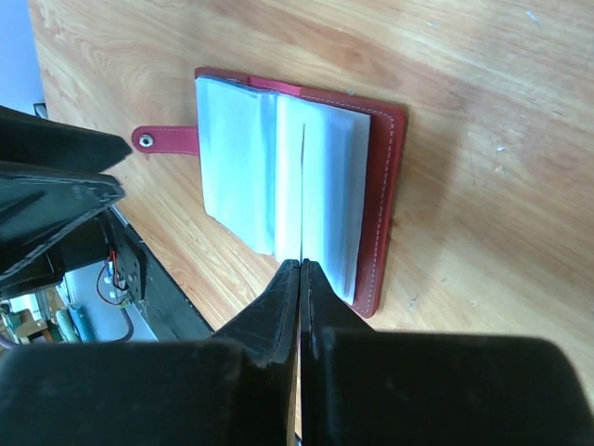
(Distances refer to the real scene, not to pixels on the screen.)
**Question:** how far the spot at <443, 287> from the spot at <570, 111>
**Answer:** They're about 8.2 centimeters apart.

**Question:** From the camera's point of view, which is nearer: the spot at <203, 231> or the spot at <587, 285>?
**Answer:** The spot at <587, 285> is closer to the camera.

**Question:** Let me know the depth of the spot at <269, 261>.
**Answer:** The camera is 26.2 centimeters from the spot at <269, 261>.

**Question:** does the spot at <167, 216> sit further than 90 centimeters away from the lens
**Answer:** No

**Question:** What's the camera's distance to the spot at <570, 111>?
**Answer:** It's about 11.7 centimeters away.

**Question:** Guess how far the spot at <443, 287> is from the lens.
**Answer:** Around 16.8 centimeters.

